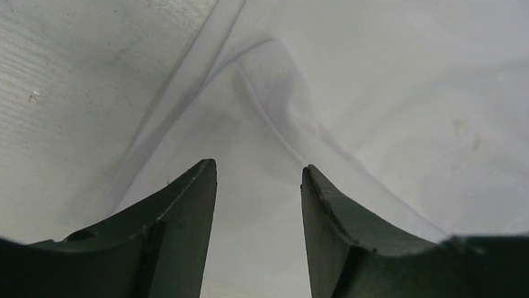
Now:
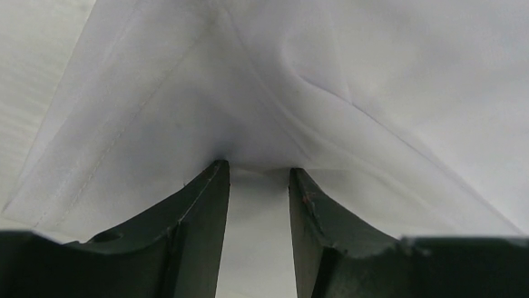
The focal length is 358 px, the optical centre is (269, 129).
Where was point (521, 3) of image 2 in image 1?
[274, 204]
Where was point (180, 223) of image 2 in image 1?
on the gripper
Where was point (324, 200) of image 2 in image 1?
on the gripper
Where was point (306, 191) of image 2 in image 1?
on the gripper
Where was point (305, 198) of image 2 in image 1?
on the gripper
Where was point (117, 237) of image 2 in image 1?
on the gripper
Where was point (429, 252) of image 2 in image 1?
on the gripper
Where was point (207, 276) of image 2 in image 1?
on the gripper
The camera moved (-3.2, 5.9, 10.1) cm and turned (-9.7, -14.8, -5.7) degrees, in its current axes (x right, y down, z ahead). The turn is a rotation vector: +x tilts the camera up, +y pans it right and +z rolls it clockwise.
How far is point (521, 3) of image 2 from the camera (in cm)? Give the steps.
Match in image 1: (274, 204)
Lens distortion: small
Corrected for the turn = (274, 204) rotated by (9.7, 14.8, 5.7) degrees = (363, 148)
Shift in x = 363 - 521 = -158 px
Pixels from centre = 363 - 269 = 94 px
Depth = (focal length * move right - pixels from centre * move ahead) / shift = (358 * (-3.2) - 94 * 10.1) / (-158) = (-1145.6 - 949.4) / (-158) = -2095 / (-158) = 13.3 cm
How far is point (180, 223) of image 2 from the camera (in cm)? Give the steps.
Match in image 1: it moves with the camera, so can't triangulate
Depth by eye ~ 8.3 cm
